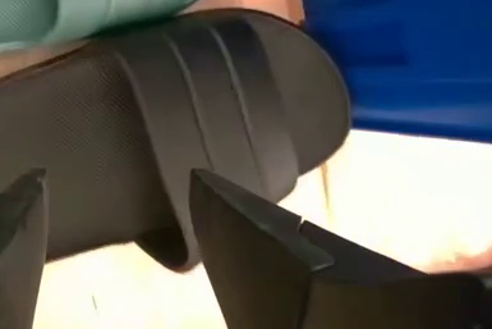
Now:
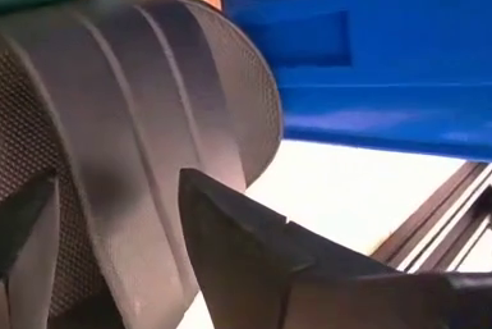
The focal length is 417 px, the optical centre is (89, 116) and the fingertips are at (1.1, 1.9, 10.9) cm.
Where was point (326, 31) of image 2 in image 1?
[388, 36]
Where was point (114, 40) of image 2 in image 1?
[187, 55]
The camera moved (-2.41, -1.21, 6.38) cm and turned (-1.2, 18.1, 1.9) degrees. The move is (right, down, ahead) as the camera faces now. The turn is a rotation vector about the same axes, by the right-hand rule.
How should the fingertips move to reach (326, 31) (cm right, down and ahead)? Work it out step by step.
Match in image 1: (388, 36)
Lens distortion: small
Without the rotation = (388, 36) rotated by (1.2, -18.1, -1.9) degrees = (219, 33)
Disparity in x = 219 − 326 = -107 px
Pixels from centre = 219 − 89 = 130 px
Depth = (focal length × move right − pixels from centre × move ahead) ÷ disparity = (417 × (-2.41) − 130 × 6.38) ÷ (-107) = (-1004.97 − 829.4) ÷ (-107) = -1834.37 ÷ (-107) = 17.1 cm
Right of the camera = (x − centre x) × depth ÷ focal length = (326 − 89) × 17.1 ÷ 417 = 9.7 cm
Down from the camera = (y − centre y) × depth ÷ focal length = (31 − 116) × 17.1 ÷ 417 = -3.5 cm
From the fingertips = (right, down, depth) − fingertips = (9.7, -3.5, 17.1) − (1.1, 1.9, 10.9) = (8.6, -5.4, 6.2) cm
Would the fingertips close on that exact spot? no
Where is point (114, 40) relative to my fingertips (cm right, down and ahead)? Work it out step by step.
Match in image 1: (187, 55)
Lens distortion: small
Without the rotation = (187, 55) rotated by (1.2, -18.1, -1.9) degrees = (51, 46)
Disparity in x = 51 − 114 = -63 px
Pixels from centre = 51 − 89 = -38 px
Depth = (focal length × move right − pixels from centre × move ahead) ÷ disparity = (417 × (-2.41) − (-38) × 6.38) ÷ (-63) = (-1004.97 − (-242.44)) ÷ (-63) = -762.53 ÷ (-63) = 12.1 cm
Right of the camera = (x − centre x) × depth ÷ focal length = (114 − 89) × 12.1 ÷ 417 = 0.7 cm
Down from the camera = (y − centre y) × depth ÷ focal length = (40 − 116) × 12.1 ÷ 417 = -2.2 cm
From the fingertips = (right, down, depth) − fingertips = (0.7, -2.2, 12.1) − (1.1, 1.9, 10.9) = (-0.4, -4.1, 1.2) cm
Would the fingertips close on that exact spot? no
